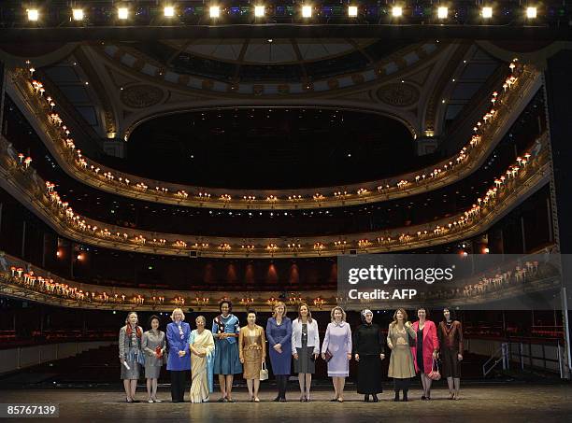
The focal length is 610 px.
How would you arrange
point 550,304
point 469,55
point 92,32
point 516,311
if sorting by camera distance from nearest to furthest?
1. point 92,32
2. point 550,304
3. point 516,311
4. point 469,55

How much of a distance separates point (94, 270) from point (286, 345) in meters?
27.8

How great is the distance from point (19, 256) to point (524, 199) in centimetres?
2178

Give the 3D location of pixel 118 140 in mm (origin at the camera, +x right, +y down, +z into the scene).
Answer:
(-11422, -4836, 41281)

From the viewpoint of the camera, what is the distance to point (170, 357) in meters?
12.7

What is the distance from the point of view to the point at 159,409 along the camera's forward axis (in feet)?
36.3

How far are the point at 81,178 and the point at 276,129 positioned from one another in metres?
16.3

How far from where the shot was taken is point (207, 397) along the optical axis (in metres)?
12.6

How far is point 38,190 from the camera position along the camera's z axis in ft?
84.3

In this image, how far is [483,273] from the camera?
2948cm

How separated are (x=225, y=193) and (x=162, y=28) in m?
26.9

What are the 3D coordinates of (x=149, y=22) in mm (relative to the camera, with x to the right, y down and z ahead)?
(-3594, -4955, 15914)

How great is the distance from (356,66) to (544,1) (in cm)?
2490

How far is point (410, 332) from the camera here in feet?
42.3

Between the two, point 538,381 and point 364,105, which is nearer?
point 538,381

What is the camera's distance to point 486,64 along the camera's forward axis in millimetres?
34750

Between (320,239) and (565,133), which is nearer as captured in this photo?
(565,133)

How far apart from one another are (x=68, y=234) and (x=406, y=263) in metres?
20.4

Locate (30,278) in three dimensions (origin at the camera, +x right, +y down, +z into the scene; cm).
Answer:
(-1020, 268, 2419)

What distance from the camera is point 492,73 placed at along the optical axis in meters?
35.4

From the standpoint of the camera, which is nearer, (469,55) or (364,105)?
(469,55)

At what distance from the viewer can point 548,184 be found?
889 inches

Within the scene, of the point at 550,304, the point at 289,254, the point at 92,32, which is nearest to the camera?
the point at 92,32
